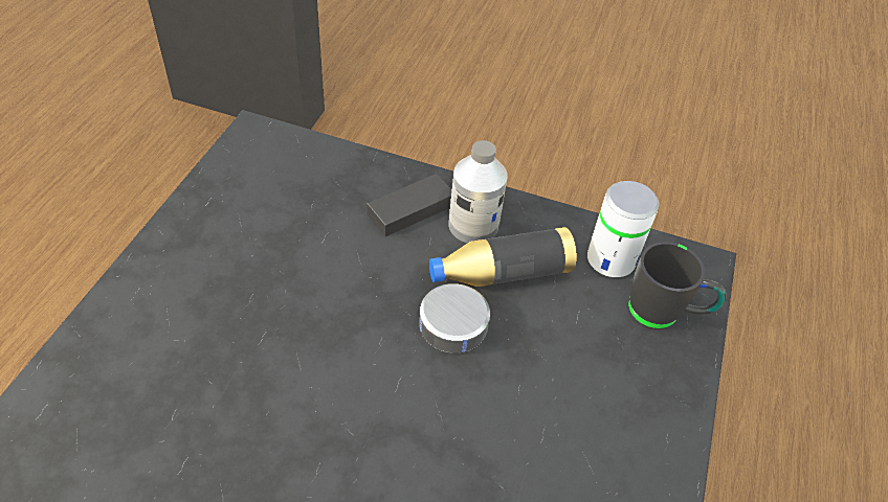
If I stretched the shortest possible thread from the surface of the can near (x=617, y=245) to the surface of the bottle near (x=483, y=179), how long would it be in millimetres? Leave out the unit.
125

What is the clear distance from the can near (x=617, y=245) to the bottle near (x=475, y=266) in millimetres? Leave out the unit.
33

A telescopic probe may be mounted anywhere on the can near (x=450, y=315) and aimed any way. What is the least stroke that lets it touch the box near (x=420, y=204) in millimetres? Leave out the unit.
127

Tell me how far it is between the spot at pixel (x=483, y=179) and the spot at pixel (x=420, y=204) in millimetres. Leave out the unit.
121

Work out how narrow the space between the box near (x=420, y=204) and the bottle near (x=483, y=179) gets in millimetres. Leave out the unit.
9

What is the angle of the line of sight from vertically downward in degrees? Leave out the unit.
41

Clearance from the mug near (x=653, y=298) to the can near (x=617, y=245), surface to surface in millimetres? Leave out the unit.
20

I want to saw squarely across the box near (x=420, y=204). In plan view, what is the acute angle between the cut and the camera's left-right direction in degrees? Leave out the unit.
51

